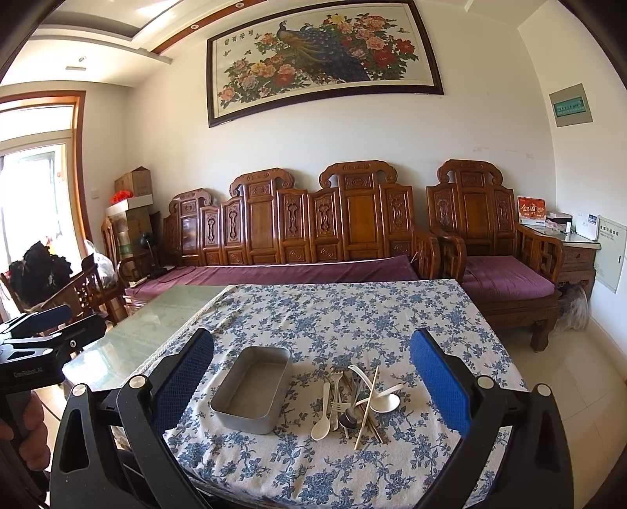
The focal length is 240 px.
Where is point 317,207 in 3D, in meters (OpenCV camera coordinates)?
(0.034, -0.383, 1.593)

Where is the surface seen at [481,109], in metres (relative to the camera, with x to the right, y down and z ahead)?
(1.211, -1.112, 1.132)

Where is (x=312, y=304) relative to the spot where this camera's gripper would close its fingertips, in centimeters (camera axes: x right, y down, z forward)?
(-0.1, 10.1, 69.4)

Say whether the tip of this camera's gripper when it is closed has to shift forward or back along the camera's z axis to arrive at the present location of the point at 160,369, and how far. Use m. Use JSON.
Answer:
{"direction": "back", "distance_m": 0.054}

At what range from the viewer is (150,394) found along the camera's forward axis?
0.062m

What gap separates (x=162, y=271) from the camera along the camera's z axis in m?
1.774

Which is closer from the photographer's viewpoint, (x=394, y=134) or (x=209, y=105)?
(x=394, y=134)

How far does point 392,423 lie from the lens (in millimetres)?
347

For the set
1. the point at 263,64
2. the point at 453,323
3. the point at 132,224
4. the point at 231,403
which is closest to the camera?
the point at 231,403

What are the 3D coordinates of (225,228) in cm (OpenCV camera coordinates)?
(-67.0, -27.9, 178.3)

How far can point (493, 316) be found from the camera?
87.0 cm

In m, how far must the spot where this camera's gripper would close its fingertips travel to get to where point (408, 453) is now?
0.346

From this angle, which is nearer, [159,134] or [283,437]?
[283,437]

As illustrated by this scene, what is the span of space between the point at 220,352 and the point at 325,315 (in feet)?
1.110

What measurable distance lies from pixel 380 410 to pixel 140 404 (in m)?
0.428

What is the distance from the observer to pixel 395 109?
1.317 m

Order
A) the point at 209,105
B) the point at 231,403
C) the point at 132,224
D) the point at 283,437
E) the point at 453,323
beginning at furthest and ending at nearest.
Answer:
the point at 132,224 > the point at 209,105 > the point at 453,323 > the point at 231,403 > the point at 283,437

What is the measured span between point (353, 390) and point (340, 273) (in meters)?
0.934

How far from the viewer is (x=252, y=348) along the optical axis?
53.9cm

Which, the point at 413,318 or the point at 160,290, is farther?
the point at 160,290

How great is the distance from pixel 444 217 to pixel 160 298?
1714 millimetres

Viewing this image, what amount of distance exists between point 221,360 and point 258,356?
114mm

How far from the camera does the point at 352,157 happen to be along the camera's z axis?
59.07 inches

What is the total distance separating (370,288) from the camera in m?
0.883

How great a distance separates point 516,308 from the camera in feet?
2.693

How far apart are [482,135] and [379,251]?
116.7 centimetres

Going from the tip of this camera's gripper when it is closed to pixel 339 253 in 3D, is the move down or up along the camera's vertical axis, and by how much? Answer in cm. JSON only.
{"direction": "up", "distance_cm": 11.0}
